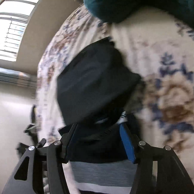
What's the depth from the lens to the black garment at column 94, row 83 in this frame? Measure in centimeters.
26.9 centimeters
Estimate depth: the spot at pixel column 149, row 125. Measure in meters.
0.193 meters
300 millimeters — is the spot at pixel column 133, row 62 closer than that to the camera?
yes
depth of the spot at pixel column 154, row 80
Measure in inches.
7.8 inches
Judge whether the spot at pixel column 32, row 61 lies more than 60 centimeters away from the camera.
yes
